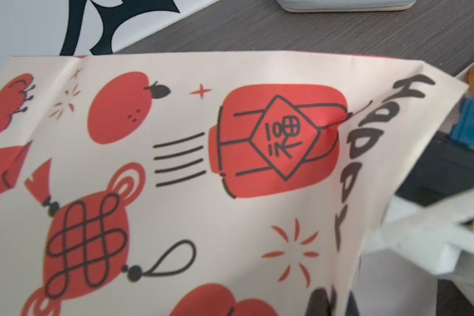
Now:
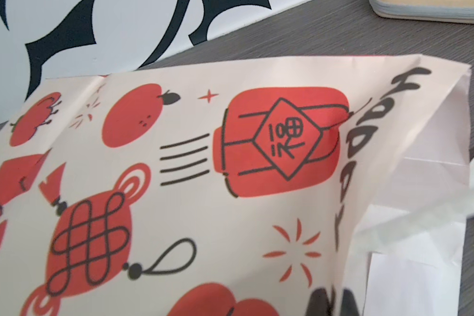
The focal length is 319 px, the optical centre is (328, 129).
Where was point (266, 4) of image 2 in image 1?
[174, 9]
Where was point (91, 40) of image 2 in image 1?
out of view
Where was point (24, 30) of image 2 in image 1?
out of view
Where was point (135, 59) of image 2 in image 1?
hidden
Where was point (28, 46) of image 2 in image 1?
out of view
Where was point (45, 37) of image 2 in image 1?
out of view
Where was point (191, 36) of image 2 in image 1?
[93, 50]
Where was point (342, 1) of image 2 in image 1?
out of view
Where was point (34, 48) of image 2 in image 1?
out of view
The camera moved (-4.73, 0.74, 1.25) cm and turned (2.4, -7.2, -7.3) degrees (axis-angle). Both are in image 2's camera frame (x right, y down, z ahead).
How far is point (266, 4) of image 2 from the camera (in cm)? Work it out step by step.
In image 1: (174, 9)
Lens distortion: small, but non-square pixels can throw off triangulation
Estimated depth ≈ 45.2 cm
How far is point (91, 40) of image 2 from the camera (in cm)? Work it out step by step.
In image 1: out of view, so can't triangulate
Estimated depth ≈ 37.9 cm
